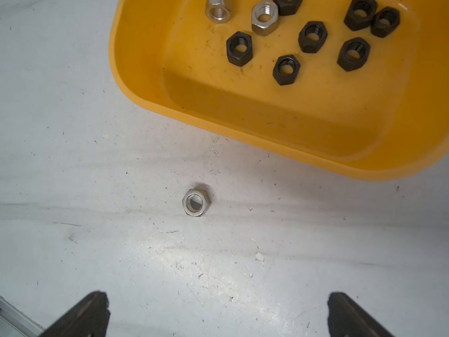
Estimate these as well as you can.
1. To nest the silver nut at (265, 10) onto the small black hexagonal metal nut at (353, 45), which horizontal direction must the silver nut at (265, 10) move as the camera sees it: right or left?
right
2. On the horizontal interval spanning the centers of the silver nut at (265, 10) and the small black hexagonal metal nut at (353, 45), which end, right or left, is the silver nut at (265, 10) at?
left
